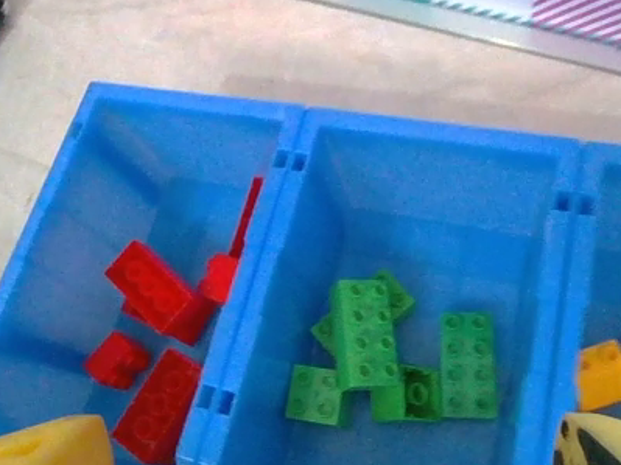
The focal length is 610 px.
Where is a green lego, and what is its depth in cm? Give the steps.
Pixel: (469, 332)
Endpoints: (469, 313), (469, 417)
Span in pixels = 417 - 313 = 104 px
Real span ≈ 6.2 cm
Depth = focal length * real span / span in pixels = 610 * 6.2 / 104 = 36.4 cm
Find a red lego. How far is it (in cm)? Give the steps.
Pixel: (150, 428)
Endpoints: (136, 458), (197, 364)
Span in pixels = sqrt((197 - 136)^2 + (458 - 364)^2) = 112 px
Real span ≈ 6.5 cm
Depth = focal length * real span / span in pixels = 610 * 6.5 / 112 = 35.4 cm
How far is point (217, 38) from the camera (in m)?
0.543
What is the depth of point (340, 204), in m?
0.417
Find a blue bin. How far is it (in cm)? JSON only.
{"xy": [153, 167], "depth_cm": 46.5}
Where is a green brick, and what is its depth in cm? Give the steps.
Pixel: (361, 308)
Endpoints: (357, 280), (370, 388)
Span in pixels = sqrt((370 - 357)^2 + (388 - 280)^2) = 109 px
Real span ≈ 6.3 cm
Depth = focal length * real span / span in pixels = 610 * 6.3 / 109 = 35.3 cm
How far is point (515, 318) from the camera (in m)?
0.392
